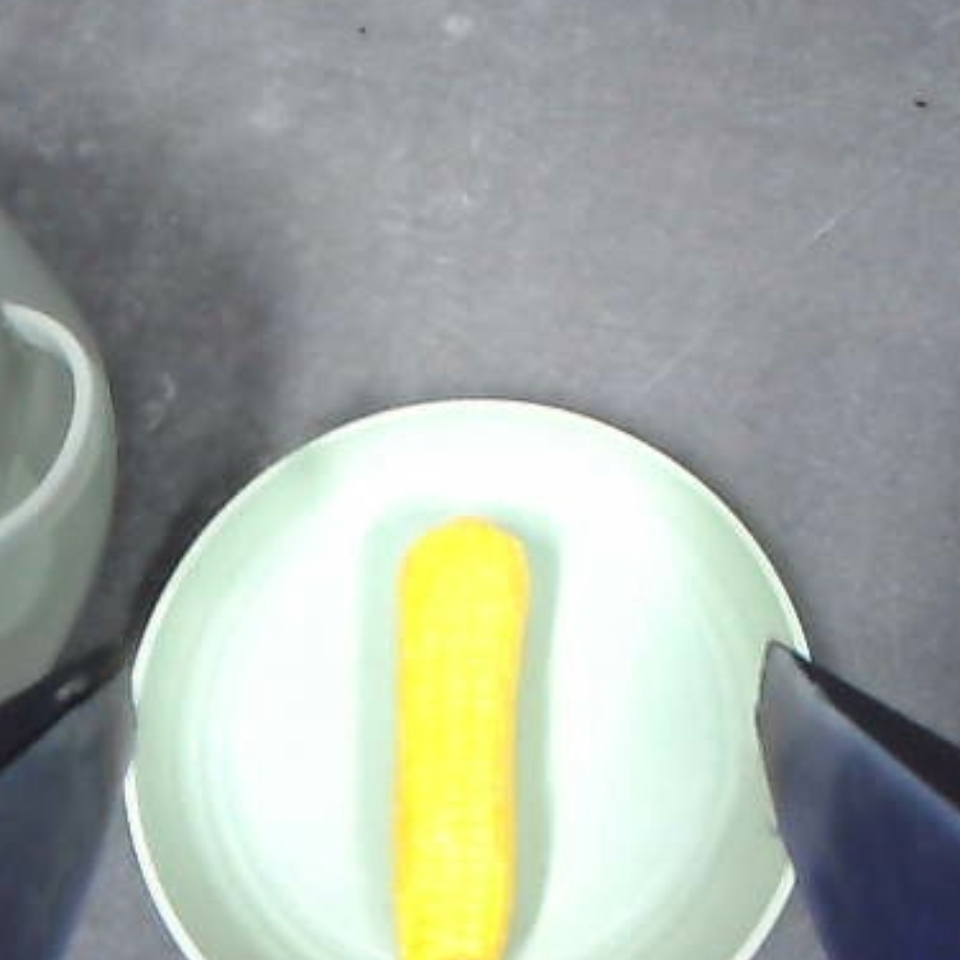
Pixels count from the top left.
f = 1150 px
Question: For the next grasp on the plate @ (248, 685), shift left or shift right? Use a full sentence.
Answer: The plate @ (248, 685) is positioned to the gripper's left.

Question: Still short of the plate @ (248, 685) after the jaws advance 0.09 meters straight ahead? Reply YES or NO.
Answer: YES

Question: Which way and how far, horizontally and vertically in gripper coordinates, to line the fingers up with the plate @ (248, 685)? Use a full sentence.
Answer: The in-plane displacement from the gripper axis to the plate @ (248, 685) amounts to 0.062 meters left and 0.127 meters down.

